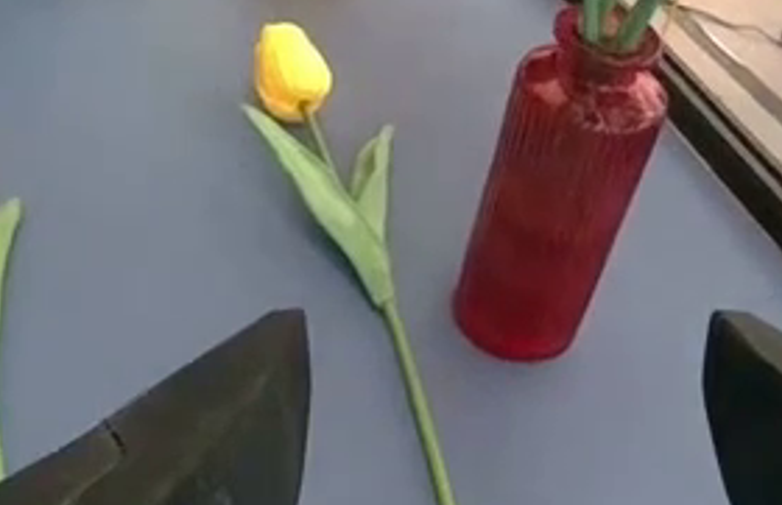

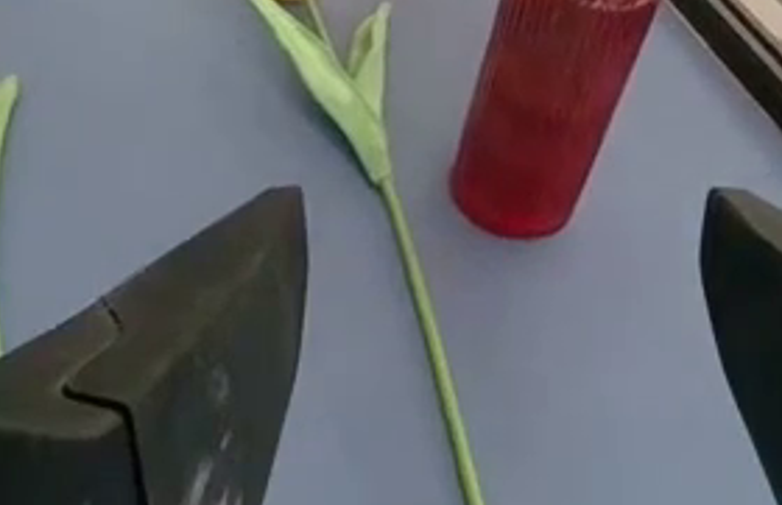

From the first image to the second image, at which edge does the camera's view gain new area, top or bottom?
bottom
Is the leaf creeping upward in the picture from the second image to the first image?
no
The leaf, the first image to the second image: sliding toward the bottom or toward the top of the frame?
toward the top
